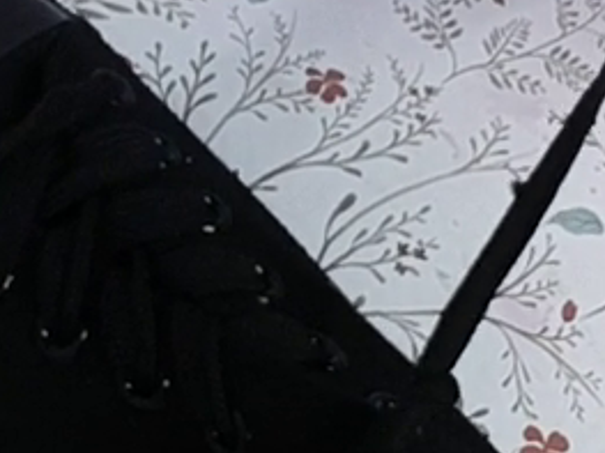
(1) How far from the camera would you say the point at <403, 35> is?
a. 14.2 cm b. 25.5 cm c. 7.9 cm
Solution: b. 25.5 cm
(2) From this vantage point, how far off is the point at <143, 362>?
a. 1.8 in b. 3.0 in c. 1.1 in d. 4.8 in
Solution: d. 4.8 in
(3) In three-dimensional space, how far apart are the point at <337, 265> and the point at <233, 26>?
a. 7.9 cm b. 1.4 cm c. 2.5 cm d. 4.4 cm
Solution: a. 7.9 cm
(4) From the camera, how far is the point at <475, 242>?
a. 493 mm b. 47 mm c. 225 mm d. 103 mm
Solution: c. 225 mm
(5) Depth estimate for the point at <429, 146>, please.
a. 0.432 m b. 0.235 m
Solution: b. 0.235 m
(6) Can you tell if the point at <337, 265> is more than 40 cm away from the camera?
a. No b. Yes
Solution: a. No
